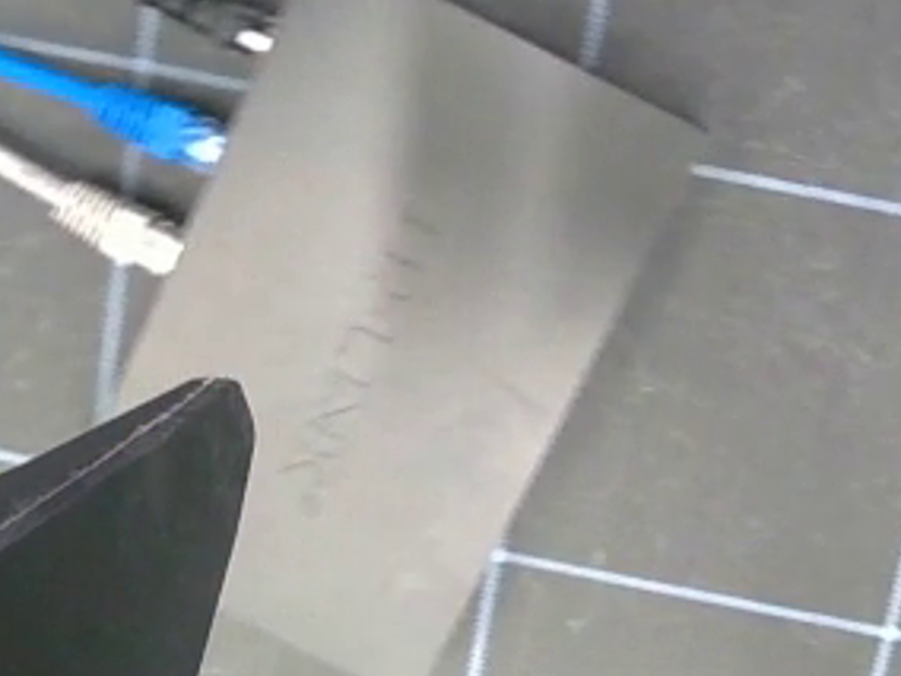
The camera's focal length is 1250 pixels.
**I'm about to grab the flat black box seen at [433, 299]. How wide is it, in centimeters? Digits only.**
9.7

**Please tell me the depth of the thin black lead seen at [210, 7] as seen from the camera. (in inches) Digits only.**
11.9

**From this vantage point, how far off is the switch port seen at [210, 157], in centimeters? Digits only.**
29.2

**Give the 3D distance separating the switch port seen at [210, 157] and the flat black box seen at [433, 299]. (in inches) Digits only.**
2.5

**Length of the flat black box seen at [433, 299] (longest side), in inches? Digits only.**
6.1

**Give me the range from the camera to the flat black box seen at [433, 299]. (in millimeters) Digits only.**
287

